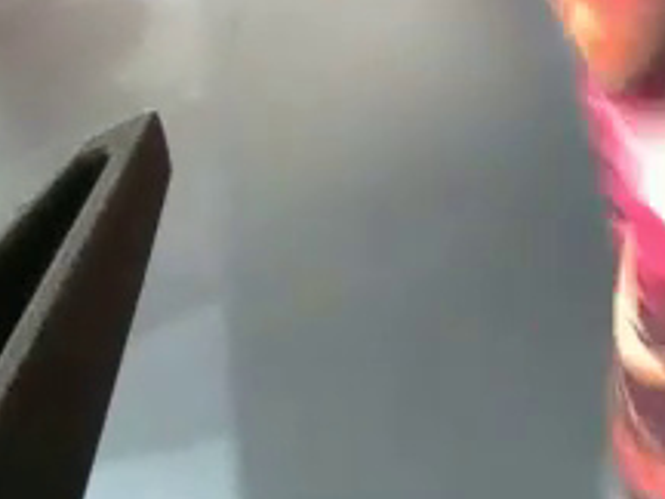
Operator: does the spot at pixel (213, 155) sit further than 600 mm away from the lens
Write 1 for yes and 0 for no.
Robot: 0
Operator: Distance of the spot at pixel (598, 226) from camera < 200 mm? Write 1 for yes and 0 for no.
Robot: 0
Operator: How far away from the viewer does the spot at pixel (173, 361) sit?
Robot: The depth is 288 mm.
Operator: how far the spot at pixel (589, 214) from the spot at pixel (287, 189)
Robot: Somewhere around 95 mm.
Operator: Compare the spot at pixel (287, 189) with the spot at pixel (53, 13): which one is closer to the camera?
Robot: Going with the spot at pixel (287, 189).
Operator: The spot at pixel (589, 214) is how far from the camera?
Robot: It's about 295 mm away.
